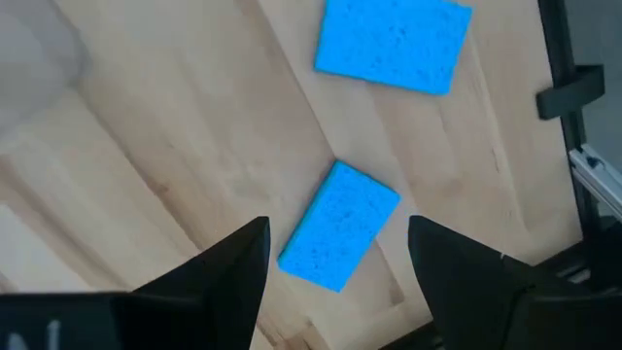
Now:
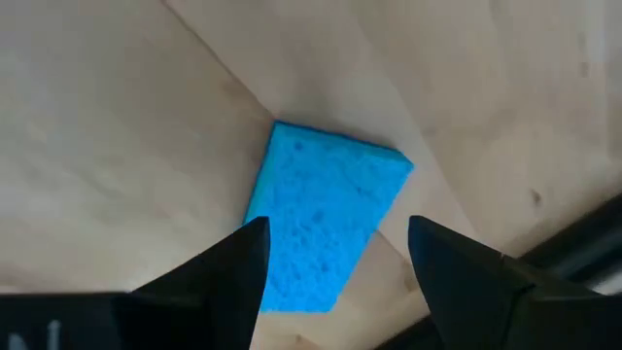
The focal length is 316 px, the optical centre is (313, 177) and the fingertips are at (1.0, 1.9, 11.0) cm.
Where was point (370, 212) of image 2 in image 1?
[375, 221]
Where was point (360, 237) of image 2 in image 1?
[367, 236]
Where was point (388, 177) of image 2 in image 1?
[387, 200]
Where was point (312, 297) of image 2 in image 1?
[331, 274]
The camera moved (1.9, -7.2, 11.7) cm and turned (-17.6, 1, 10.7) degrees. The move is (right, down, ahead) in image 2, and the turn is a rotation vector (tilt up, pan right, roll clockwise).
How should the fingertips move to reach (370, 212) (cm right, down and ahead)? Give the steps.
Match in image 1: (375, 221)
Lens distortion: small
Corrected for the turn = (375, 221) rotated by (17.6, -1, -10.7) degrees = (368, 112)
Parallax in y = 112 − 212 = -100 px
Pixels from centre = 112 − 177 = -65 px
Depth = (focal length × move down − pixels from centre × move ahead) ÷ parallax = (316 × (-7.2) − (-65) × 11.7) ÷ (-100) = (-2275.2 − (-760.5)) ÷ (-100) = -1514.7 ÷ (-100) = 15.1 cm
Right of the camera = (x − centre x) × depth ÷ focal length = (370 − 313) × 15.1 ÷ 316 = 2.7 cm
Down from the camera = (y − centre y) × depth ÷ focal length = (212 − 177) × 15.1 ÷ 316 = 1.7 cm
From the fingertips = (right, down, depth) − fingertips = (2.7, 1.7, 15.1) − (1.0, 1.9, 11.0) = (1.7, -0.2, 4.1) cm
Would closing now pinch that exact spot? no
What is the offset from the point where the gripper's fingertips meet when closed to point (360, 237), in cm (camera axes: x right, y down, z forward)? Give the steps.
Match in image 1: (367, 236)
Lens distortion: small
Corrected for the turn = (367, 236) rotated by (17.6, -1, -10.7) degrees = (362, 128)
Parallax in y = 128 − 237 = -109 px
Pixels from centre = 128 − 177 = -49 px
Depth = (focal length × move down − pixels from centre × move ahead) ÷ parallax = (316 × (-7.2) − (-49) × 11.7) ÷ (-109) = (-2275.2 − (-573.3)) ÷ (-109) = -1701.9 ÷ (-109) = 15.6 cm
Right of the camera = (x − centre x) × depth ÷ focal length = (360 − 313) × 15.6 ÷ 316 = 2.3 cm
Down from the camera = (y − centre y) × depth ÷ focal length = (237 − 177) × 15.6 ÷ 316 = 3.0 cm
From the fingertips = (right, down, depth) − fingertips = (2.3, 3.0, 15.6) − (1.0, 1.9, 11.0) = (1.3, 1.1, 4.6) cm
Would closing now pinch that exact spot? no
